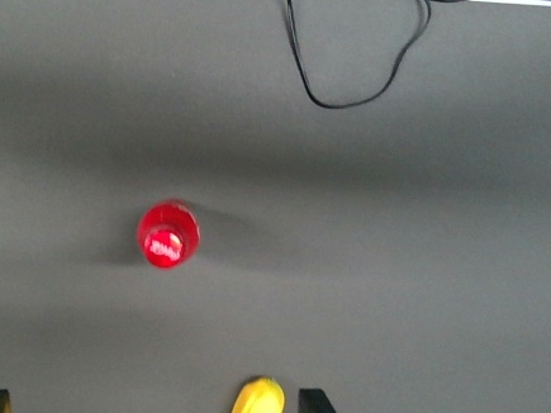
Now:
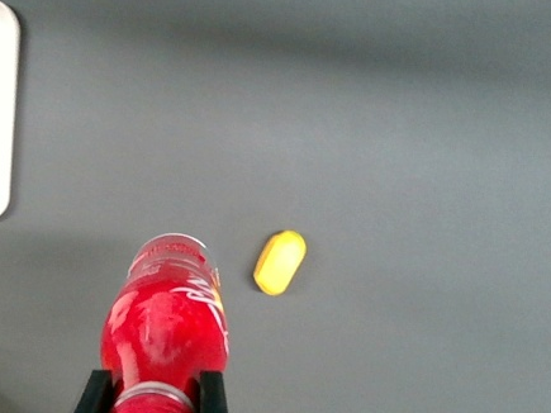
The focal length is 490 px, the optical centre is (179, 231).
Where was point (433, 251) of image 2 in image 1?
[435, 388]
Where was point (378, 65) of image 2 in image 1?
[350, 183]
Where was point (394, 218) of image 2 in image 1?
[386, 353]
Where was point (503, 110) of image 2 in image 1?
[497, 225]
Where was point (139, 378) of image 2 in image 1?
out of view
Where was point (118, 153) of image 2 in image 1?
[59, 298]
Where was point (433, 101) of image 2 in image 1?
[417, 219]
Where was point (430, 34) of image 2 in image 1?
[406, 146]
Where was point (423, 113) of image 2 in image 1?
[407, 233]
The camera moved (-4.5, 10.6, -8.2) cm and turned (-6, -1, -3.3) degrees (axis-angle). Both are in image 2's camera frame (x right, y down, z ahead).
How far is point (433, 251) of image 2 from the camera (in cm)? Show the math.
Match in image 1: (435, 388)
Lens distortion: small
Corrected for the turn = (435, 388) rotated by (6, 1, 3.3) degrees = (431, 348)
Parallax in y = 348 - 251 = 97 px
Pixels from centre = 348 - 231 = 117 px
Depth = (focal length * move down - pixels from centre * move ahead) / parallax = (490 * 10.6 - 117 * (-8.2)) / 97 = (5194 - (-959.4)) / 97 = 6153.4 / 97 = 63.4 cm
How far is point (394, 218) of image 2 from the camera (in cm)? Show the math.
Match in image 1: (386, 353)
Lens distortion: small
Corrected for the turn = (386, 353) rotated by (6, 1, 3.3) degrees = (386, 312)
Parallax in y = 312 - 218 = 94 px
Pixels from centre = 312 - 231 = 81 px
Depth = (focal length * move down - pixels from centre * move ahead) / parallax = (490 * 10.6 - 81 * (-8.2)) / 94 = (5194 - (-664.2)) / 94 = 5858.2 / 94 = 62.3 cm
